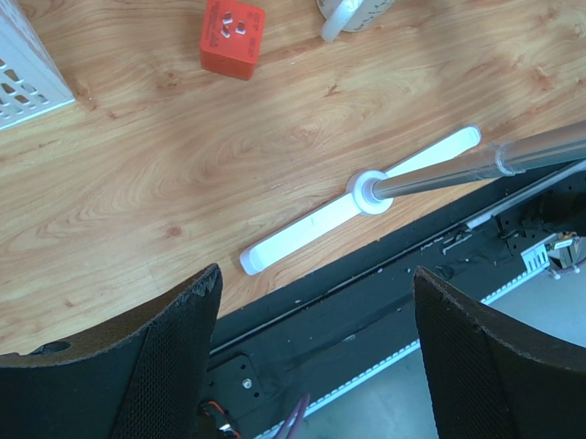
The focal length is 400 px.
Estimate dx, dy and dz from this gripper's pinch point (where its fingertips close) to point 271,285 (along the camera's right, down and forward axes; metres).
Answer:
(-0.034, 0.062, 0.347)

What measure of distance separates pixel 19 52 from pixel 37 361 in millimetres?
323

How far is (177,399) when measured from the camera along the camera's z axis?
105 mm

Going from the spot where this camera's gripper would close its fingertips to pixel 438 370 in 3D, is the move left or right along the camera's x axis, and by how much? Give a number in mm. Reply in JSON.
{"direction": "right", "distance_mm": 34}

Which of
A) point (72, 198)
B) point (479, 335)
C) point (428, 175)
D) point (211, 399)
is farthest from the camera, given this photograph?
point (211, 399)

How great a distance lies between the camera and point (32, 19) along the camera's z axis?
1.388 feet

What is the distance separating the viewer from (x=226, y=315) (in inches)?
19.17

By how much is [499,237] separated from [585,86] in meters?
0.310

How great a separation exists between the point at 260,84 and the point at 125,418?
456mm

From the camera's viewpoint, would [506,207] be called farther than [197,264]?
Yes

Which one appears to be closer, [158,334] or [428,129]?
[158,334]

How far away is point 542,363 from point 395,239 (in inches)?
19.88

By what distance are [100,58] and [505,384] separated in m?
0.488

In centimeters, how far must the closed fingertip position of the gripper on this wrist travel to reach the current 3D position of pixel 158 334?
6.9

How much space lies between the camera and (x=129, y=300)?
0.453 m

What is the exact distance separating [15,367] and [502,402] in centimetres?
8.0

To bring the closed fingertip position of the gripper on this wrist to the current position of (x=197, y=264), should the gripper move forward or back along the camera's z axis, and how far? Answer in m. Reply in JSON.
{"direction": "forward", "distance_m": 0.323}

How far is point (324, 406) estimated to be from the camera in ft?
1.702

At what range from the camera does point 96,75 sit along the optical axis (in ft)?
1.442

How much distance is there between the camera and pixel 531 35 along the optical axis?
0.594m

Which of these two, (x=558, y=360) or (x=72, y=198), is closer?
(x=558, y=360)

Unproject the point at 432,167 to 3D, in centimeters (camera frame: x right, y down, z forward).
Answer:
(12.8, -4.7, 35.4)

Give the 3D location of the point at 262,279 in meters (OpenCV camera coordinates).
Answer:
(-0.036, 0.074, 0.492)

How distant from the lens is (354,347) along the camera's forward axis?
522 mm

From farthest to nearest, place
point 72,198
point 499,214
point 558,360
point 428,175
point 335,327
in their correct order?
point 499,214 → point 335,327 → point 72,198 → point 428,175 → point 558,360

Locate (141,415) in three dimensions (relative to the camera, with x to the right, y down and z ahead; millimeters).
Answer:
(-32, 41, 85)

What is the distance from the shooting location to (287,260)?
500mm
